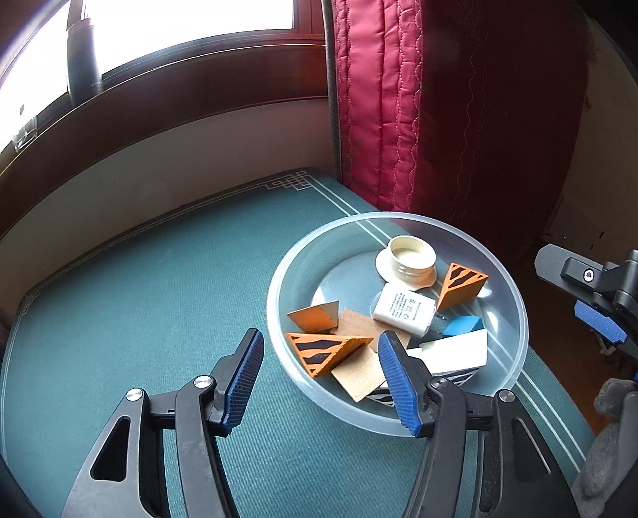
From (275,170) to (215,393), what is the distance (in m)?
0.45

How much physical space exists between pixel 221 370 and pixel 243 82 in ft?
1.39

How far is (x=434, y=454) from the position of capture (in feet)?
0.15

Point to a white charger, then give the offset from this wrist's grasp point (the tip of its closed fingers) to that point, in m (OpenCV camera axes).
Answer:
[403, 311], offset (0.064, -0.003, 0.046)

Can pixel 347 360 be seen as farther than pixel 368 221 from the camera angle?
No

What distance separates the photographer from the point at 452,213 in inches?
11.74

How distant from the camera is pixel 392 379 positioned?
0.09m

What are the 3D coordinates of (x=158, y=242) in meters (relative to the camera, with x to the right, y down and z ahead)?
(-0.249, -0.043, 0.320)

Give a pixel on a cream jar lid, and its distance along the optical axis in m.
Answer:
(411, 257), 0.238 m

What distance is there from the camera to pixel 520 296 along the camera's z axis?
169 millimetres

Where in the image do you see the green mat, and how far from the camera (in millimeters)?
[140,303], 232 millimeters

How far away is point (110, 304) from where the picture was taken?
0.23m

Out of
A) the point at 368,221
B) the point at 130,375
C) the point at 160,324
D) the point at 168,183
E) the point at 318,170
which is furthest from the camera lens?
the point at 318,170

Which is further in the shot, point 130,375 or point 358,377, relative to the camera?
point 130,375

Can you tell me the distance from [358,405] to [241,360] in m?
0.11

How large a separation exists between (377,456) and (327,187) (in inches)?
14.90

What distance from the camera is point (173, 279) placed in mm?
259

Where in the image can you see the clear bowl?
[514,303]

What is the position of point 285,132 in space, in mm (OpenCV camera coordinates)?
(-63, -257, 406)

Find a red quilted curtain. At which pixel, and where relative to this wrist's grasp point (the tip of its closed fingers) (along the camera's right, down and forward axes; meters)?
(419,111), offset (0.105, -0.201, 0.073)

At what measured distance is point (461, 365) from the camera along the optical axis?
0.14 m

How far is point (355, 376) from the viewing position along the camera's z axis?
144 millimetres

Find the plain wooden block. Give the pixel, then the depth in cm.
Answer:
[359,375], 14.4 cm
